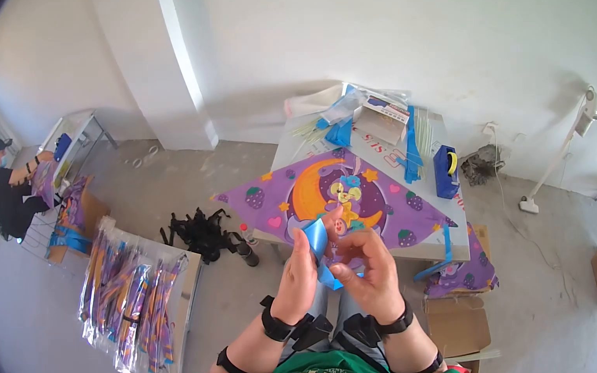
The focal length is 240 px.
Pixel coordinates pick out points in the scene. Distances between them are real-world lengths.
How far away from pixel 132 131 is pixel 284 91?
1.300m

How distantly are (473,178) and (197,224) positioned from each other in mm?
1759

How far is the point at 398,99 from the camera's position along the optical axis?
105.8 cm

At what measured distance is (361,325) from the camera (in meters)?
0.292

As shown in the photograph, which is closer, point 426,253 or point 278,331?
point 278,331

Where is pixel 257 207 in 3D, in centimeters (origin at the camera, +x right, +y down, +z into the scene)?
(-14.3, 7.2, 83.0)

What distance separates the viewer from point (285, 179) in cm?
88.0

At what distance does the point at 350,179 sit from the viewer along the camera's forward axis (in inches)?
34.14

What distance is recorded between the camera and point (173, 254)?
3.476 feet

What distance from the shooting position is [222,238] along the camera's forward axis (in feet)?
3.926

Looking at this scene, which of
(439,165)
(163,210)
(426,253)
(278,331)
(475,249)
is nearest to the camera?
(278,331)

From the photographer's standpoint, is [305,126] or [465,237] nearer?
[465,237]

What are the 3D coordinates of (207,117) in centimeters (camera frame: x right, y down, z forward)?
(-54.6, -41.0, 132.1)

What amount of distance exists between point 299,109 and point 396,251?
2.427ft

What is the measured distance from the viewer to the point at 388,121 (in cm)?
102.0

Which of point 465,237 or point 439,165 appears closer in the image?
point 465,237

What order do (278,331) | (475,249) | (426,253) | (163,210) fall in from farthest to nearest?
(163,210) > (475,249) > (426,253) > (278,331)

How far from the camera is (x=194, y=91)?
1.157m

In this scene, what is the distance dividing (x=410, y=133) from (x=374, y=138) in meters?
0.171

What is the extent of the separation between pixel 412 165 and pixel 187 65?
118.8cm

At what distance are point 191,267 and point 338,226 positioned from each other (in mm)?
763

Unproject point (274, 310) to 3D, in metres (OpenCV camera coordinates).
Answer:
(-0.033, 0.159, 0.279)

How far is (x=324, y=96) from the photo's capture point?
1.055 meters
